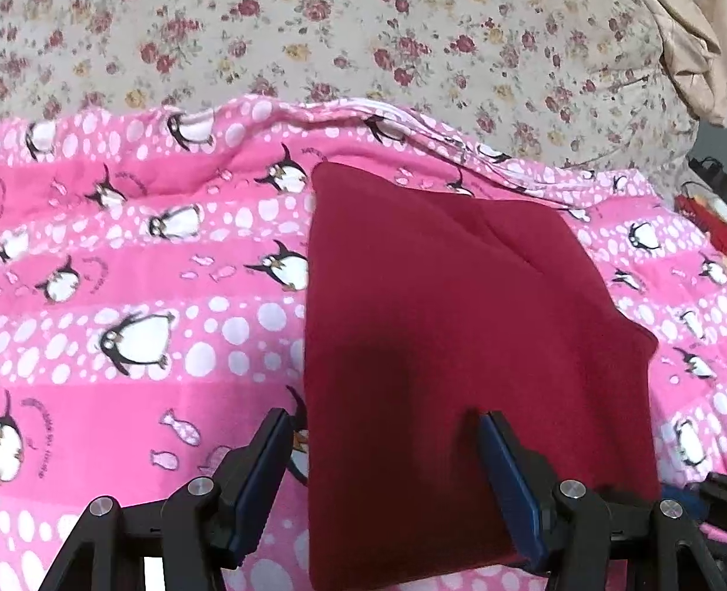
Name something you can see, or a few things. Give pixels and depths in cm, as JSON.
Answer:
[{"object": "dark red cloth", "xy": [448, 298], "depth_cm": 17.1}, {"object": "cream sheet", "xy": [271, 34], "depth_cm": 29.7}, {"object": "pink penguin blanket", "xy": [94, 274], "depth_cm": 22.1}]

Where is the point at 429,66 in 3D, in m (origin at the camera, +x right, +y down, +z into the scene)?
(0.071, -0.267, 0.353)

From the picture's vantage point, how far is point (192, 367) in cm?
17.6

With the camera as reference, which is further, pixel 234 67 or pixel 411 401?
pixel 234 67

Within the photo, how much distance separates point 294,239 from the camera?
0.283 m

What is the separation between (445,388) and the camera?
0.461ft

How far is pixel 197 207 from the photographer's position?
0.296 meters

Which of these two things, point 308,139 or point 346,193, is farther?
point 308,139

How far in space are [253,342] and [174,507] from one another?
5.36 inches

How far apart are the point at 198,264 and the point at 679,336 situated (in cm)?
45.9

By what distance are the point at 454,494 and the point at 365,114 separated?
0.316 meters

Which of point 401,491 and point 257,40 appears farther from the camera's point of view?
point 257,40

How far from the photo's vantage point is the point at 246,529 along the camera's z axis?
66 millimetres

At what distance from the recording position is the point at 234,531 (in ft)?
0.204

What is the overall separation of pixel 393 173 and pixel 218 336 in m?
0.240

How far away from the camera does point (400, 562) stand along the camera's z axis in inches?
3.88

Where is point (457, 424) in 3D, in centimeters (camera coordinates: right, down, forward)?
(3.6, 4.9, 13.0)

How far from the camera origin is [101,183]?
280 millimetres
